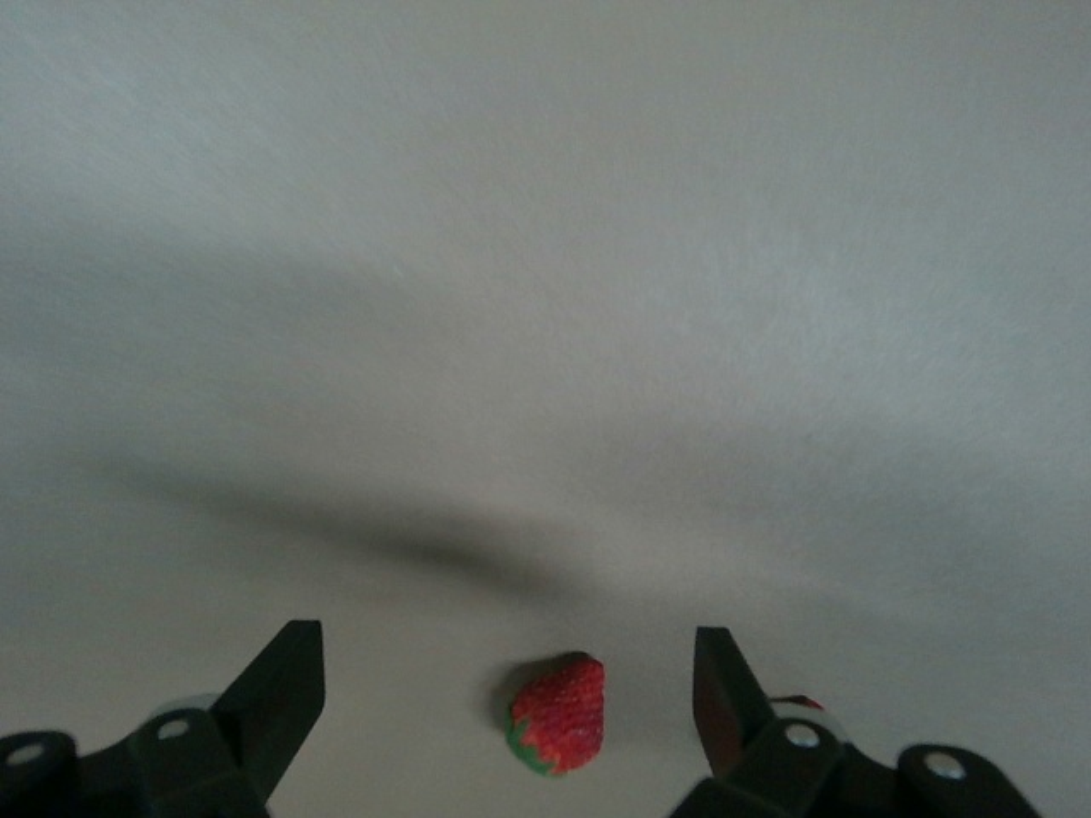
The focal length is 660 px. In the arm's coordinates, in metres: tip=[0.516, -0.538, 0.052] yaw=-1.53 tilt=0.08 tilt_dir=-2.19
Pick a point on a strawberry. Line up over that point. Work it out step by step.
Strawberry: pixel (561, 713)
Spot straight below the gripper: (509, 577)
Gap right in the picture ≈ 0.015 m
Gap up in the picture ≈ -0.040 m
Picture right, in the arm's axes = (cos(yaw), sin(yaw)) = (cos(-1.53), sin(-1.53)) = (0.041, -0.999)
Picture up, in the arm's axes = (-sin(yaw), cos(yaw)) = (0.999, 0.041)
Move = gap right × picture right + gap up × picture up = 0.015 × (0.041, -0.999) + (-0.040) × (0.999, 0.041) = (-0.039, -0.017) m
Target = tip + move = (0.516, -0.538) + (-0.039, -0.017) = (0.477, -0.555) m
Distance to move = √((-0.039)² + (-0.017)²) = 0.043 m
Lined up before the move (within 0.02 m)? 0.043 ≥ 0.02, so no
